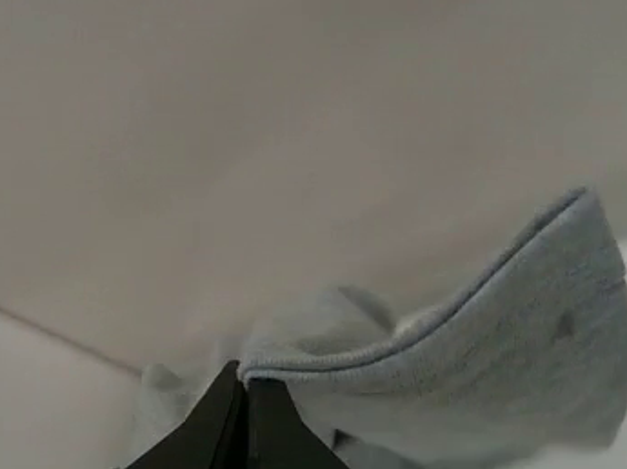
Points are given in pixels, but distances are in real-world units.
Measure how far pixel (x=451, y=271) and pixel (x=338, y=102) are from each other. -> 21.2 centimetres
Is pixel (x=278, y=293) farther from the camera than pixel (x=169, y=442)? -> Yes
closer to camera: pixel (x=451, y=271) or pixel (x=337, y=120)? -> Pixel (x=337, y=120)
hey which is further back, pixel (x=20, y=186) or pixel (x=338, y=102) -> Pixel (x=20, y=186)
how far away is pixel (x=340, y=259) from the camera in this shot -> 62.6 centimetres
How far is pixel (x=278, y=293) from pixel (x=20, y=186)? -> 25.6 centimetres
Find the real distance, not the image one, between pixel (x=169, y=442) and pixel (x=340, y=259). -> 53.0 centimetres
